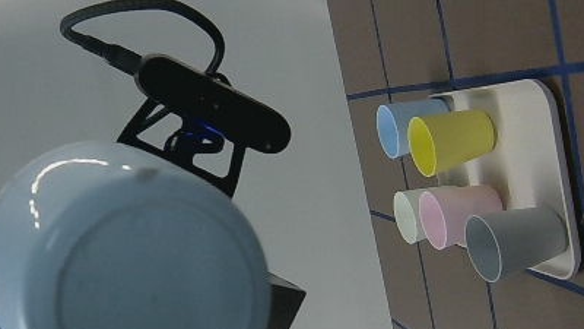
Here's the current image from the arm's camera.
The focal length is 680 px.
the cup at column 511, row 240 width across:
64 millimeters
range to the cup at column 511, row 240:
719 millimeters
